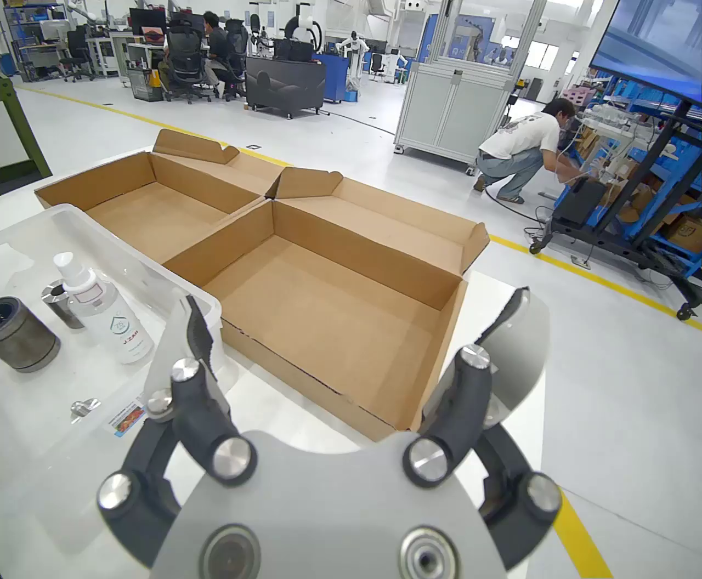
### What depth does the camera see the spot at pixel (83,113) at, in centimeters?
~286 centimetres

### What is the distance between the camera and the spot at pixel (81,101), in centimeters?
~326 centimetres

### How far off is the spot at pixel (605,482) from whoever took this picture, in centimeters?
~72 centimetres

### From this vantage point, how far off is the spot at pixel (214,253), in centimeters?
~37 centimetres

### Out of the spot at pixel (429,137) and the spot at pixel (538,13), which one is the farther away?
the spot at pixel (429,137)

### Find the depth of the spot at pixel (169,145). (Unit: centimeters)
~56 centimetres

